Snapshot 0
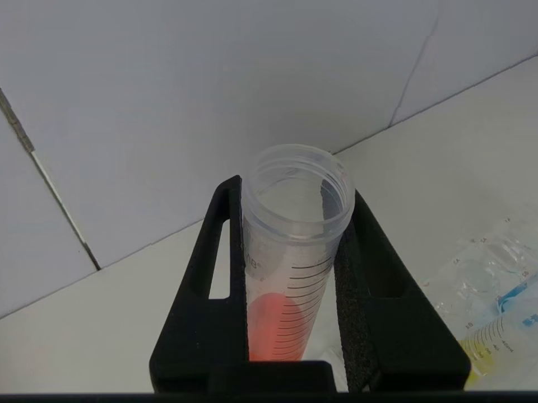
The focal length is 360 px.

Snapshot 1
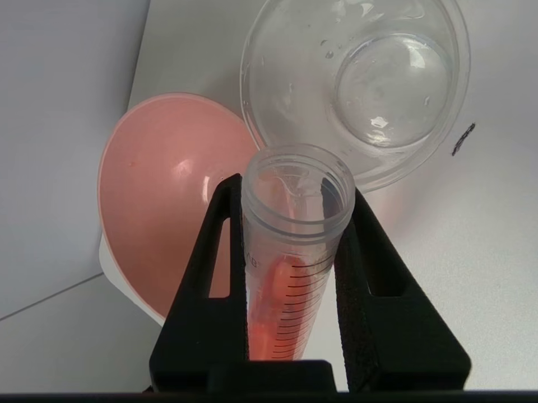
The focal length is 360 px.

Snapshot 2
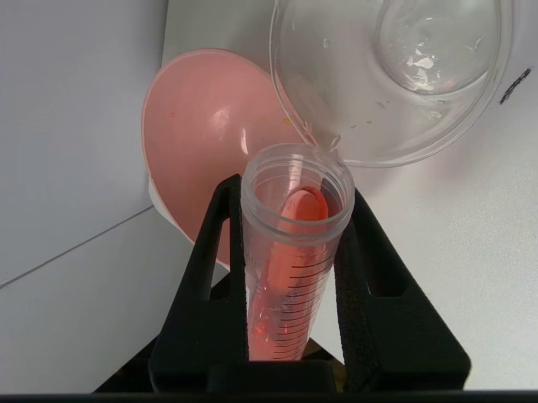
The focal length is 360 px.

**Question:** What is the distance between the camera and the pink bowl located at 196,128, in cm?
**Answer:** The camera is separated from the pink bowl located at 196,128 by 27.2 cm.

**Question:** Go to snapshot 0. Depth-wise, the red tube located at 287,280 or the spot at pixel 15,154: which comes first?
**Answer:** Comparing how far the red tube located at 287,280 and the spot at pixel 15,154 are from the camera, the nearer is the red tube located at 287,280.

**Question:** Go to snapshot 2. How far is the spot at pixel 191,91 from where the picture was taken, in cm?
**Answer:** The spot at pixel 191,91 has a depth from the camera of 25.1 cm.

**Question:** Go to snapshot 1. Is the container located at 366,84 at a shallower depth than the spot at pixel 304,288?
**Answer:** No

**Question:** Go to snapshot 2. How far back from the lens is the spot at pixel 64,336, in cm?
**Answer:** The camera's distance to the spot at pixel 64,336 comes out to 45.2 cm.

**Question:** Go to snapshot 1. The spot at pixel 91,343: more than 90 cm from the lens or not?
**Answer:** No

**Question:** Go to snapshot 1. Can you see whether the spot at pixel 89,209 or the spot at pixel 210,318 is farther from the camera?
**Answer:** Of the spot at pixel 89,209 and the spot at pixel 210,318, the one sitting further away is the spot at pixel 89,209.

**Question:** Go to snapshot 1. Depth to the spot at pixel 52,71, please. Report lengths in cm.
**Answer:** Looking through the camera, the spot at pixel 52,71 is about 24.1 cm away.

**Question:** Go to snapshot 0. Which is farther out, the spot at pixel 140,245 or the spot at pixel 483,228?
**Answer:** Checking the spot at pixel 140,245 against the spot at pixel 483,228, the farther from the camera turns out to be the spot at pixel 483,228.

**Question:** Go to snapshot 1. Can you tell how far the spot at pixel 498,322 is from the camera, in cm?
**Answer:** The photo places the spot at pixel 498,322 at a depth of 22.0 cm.

